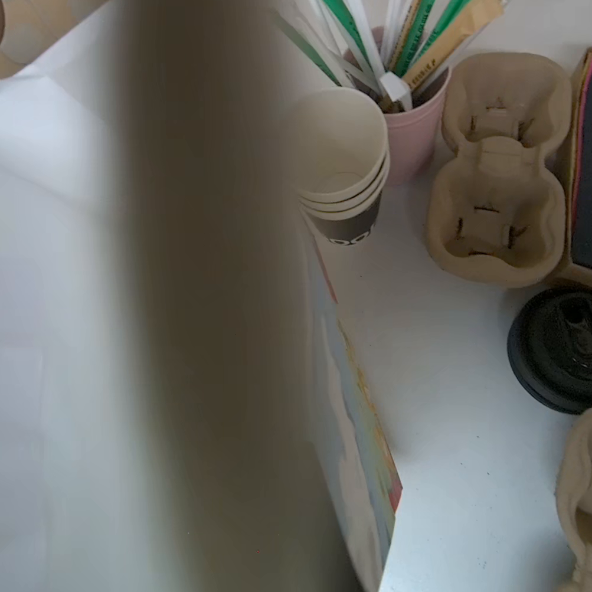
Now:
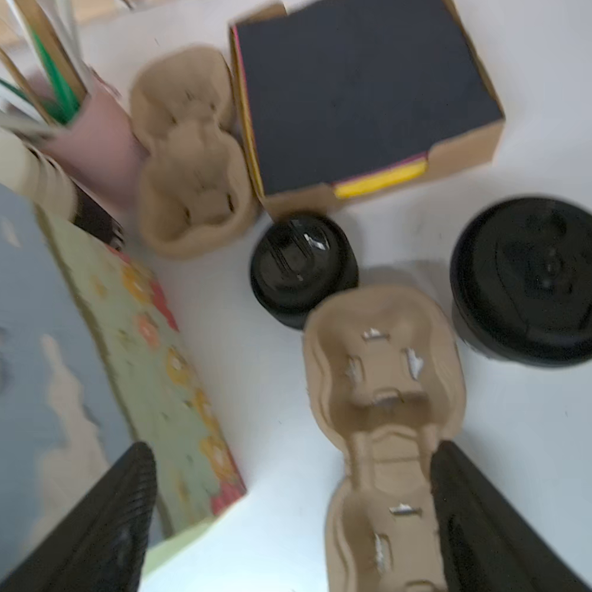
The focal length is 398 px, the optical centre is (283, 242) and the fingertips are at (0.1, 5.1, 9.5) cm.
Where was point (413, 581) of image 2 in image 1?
out of view
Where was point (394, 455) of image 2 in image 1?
out of view
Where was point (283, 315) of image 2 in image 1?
[541, 384]
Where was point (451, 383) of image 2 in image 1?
out of view
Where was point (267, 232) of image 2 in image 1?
[551, 293]
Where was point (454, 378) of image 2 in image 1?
out of view
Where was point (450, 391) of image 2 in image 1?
out of view
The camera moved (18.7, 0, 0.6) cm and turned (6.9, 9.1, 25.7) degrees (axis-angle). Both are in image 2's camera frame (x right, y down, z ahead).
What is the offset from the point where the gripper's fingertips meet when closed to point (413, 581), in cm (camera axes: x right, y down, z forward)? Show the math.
Same point in image 1: out of view, so can't triangulate
Depth ≈ 26.3 cm
Right of the camera ≈ 8.6 cm
Down from the camera ≈ 20.9 cm
Offset = (right, down, depth) − fingertips = (8.6, 20.9, 26.3) − (0.1, 5.1, 9.5) = (8.5, 15.8, 16.8) cm
If I closed now, would that point be between the fingertips? no
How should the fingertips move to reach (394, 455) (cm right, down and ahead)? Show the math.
Same point in image 1: out of view, so can't triangulate
Depth ≈ 26.4 cm
Right of the camera ≈ 7.4 cm
Down from the camera ≈ 13.2 cm
Offset = (right, down, depth) − fingertips = (7.4, 13.2, 26.4) − (0.1, 5.1, 9.5) = (7.3, 8.1, 16.9) cm
If I closed now, would that point be between the fingertips? no
